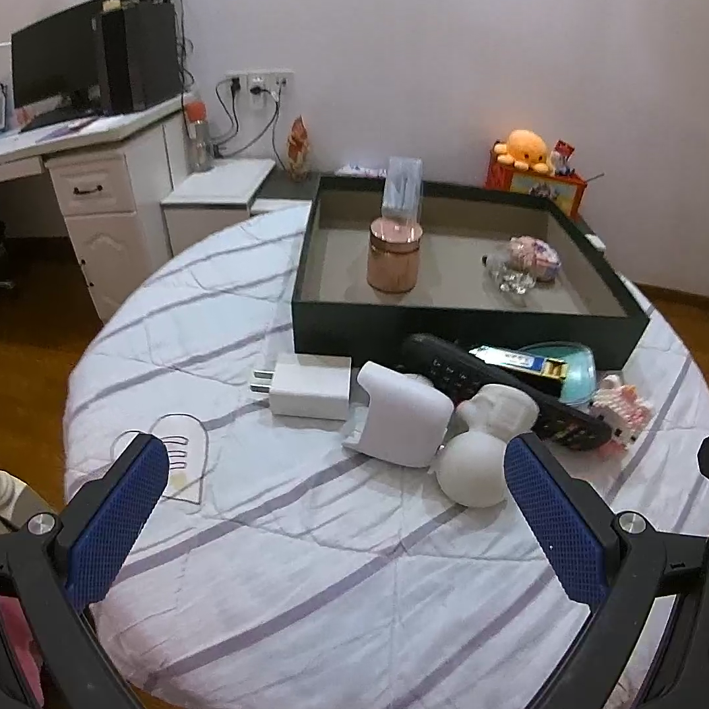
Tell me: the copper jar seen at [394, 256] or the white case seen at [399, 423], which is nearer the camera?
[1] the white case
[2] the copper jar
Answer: 1
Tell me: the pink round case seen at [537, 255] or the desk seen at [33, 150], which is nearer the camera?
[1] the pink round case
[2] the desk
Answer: 1
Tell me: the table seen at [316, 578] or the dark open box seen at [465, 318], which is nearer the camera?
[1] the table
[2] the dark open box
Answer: 1
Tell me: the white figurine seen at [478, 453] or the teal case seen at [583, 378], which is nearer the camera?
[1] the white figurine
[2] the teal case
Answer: 1
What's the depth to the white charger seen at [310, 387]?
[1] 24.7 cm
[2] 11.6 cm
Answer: 1
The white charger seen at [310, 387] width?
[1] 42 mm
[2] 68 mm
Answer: 1
